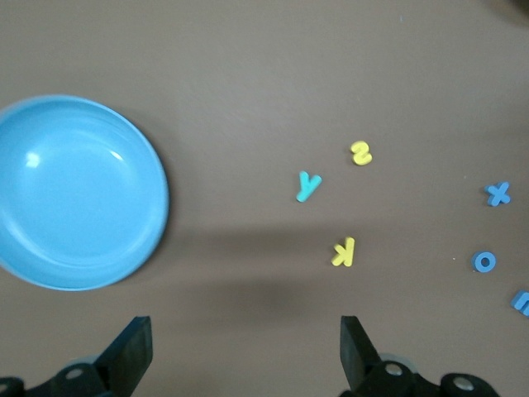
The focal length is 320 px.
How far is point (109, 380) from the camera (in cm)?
11.2
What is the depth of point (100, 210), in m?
0.34
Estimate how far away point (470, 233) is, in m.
0.37
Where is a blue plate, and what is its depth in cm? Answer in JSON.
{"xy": [85, 192], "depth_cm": 33.6}
